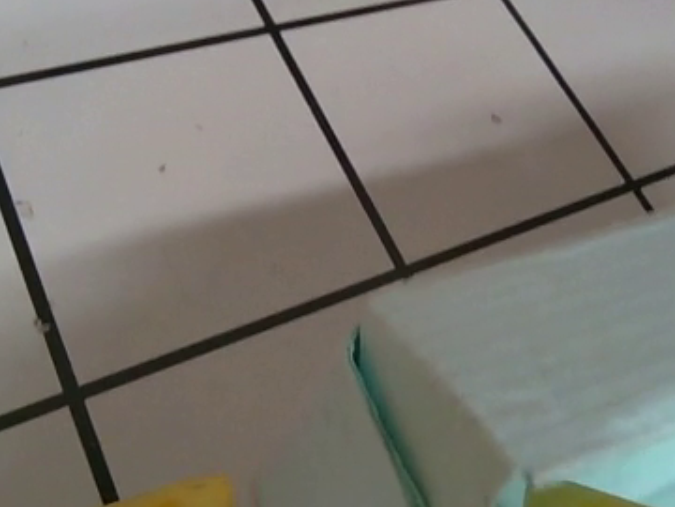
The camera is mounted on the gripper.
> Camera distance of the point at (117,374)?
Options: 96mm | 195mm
195mm
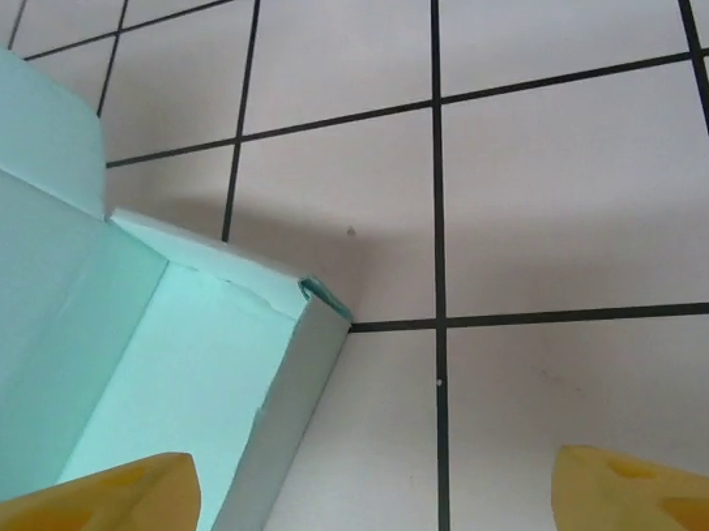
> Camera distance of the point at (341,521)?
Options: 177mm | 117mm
177mm
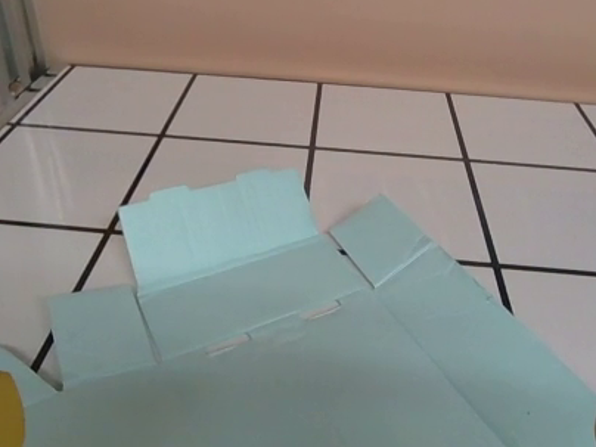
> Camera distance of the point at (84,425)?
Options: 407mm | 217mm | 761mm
217mm
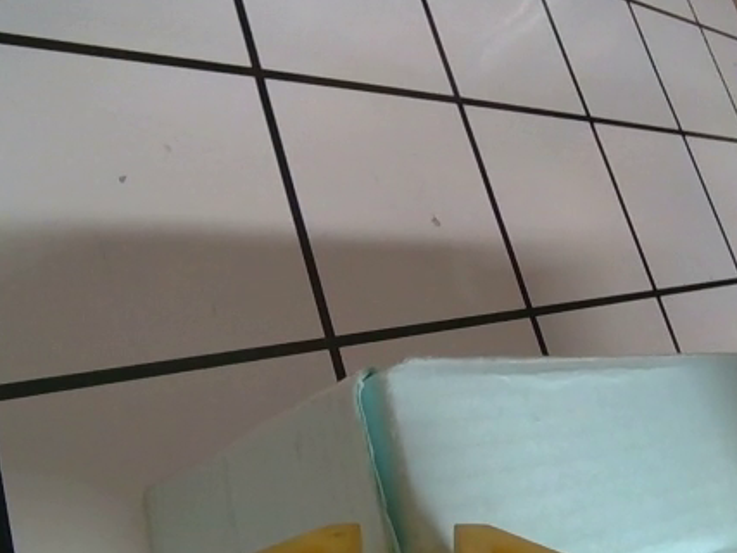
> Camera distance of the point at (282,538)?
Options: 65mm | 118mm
118mm
